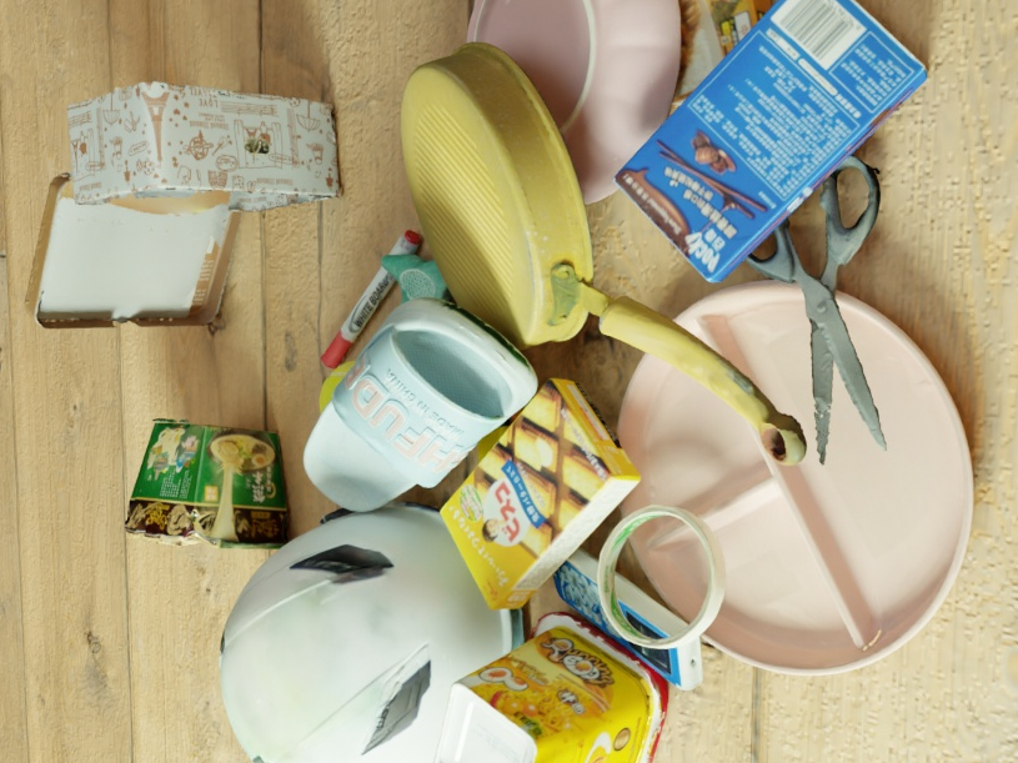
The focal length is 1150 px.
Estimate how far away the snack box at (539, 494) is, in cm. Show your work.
Endpoints: (602, 423), (467, 567)
Real size ≈ 13.1 cm
Size in pixels = √((602 − 467)² + (567 − 423)²) = 197 px
Distance = focal length × real size / size in pixels = 1150 × 13.1 / 197 = 76.5 cm
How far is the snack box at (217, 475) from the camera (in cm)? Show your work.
Endpoints: (128, 503), (288, 503)
Real size ≈ 14.0 cm
Size in pixels = 288 − 128 = 160 px
Distance = focal length × real size / size in pixels = 1150 × 14.0 / 160 = 100.6 cm
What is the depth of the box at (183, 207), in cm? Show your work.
Endpoints: (49, 191), (341, 191)
Real size ≈ 23.8 cm
Size in pixels = 341 − 49 = 292 px
Distance = focal length × real size / size in pixels = 1150 × 23.8 / 292 = 93.7 cm
